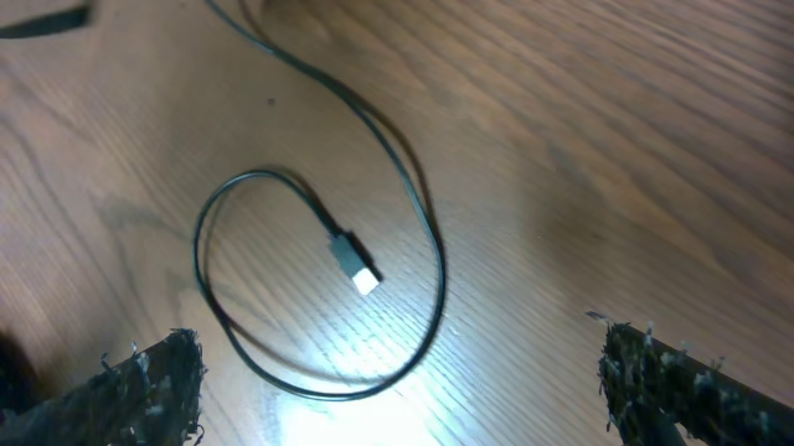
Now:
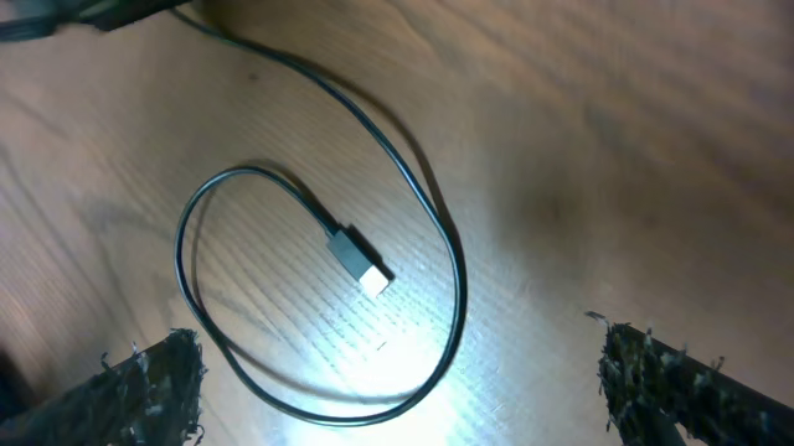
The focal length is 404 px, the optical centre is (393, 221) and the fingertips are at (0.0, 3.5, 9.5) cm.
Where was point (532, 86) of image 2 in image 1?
[506, 124]
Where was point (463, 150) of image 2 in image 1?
[446, 173]
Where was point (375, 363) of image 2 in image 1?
[362, 352]
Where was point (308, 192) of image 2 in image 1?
[315, 198]
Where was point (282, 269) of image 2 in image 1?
[285, 268]
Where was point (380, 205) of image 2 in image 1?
[375, 217]
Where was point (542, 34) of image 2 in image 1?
[516, 84]
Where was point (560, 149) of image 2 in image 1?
[526, 176]
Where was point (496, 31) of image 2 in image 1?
[480, 79]
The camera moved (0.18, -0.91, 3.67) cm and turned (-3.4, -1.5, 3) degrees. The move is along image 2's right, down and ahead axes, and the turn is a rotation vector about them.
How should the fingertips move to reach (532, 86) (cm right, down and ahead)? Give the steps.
Same point in image 1: (506, 124)
Lens distortion: small
Without the rotation = (506, 124) rotated by (3.4, 1.5, -3) degrees = (513, 91)
Disparity in x = 513 - 532 = -19 px
Pixels from centre = 513 - 393 = 120 px
Depth = (focal length * move right - pixels from centre * move ahead) / disparity = (404 * 0.18 - 120 * 3.67) / (-19) = (72.72 - 440.4) / (-19) = -367.68 / (-19) = 19.4 cm
Right of the camera = (x - centre x) * depth / focal length = (532 - 393) * 19.4 / 404 = 6.7 cm
Down from the camera = (y - centre y) * depth / focal length = (86 - 221) * 19.4 / 404 = -6.5 cm
Offset = (right, down, depth) - fingertips = (6.7, -6.5, 19.4) - (0.0, 3.5, 9.5) = (6.7, -10.0, 9.9) cm
Would the fingertips close on that exact spot? no
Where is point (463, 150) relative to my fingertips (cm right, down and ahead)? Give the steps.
Same point in image 1: (446, 173)
Lens distortion: small
Without the rotation = (446, 173) rotated by (3.4, 1.5, -3) degrees = (454, 145)
Disparity in x = 454 - 463 = -9 px, too small to triangulate
Estimated depth ~ 20.1 cm
Right of the camera = (x - centre x) * depth / focal length = (463 - 393) * 20.1 / 404 = 3.5 cm
Down from the camera = (y - centre y) * depth / focal length = (150 - 221) * 20.1 / 404 = -3.5 cm
Offset = (right, down, depth) - fingertips = (3.5, -3.5, 20.1) - (0.0, 3.5, 9.5) = (3.5, -7.0, 10.6) cm
Would the fingertips close on that exact spot? no
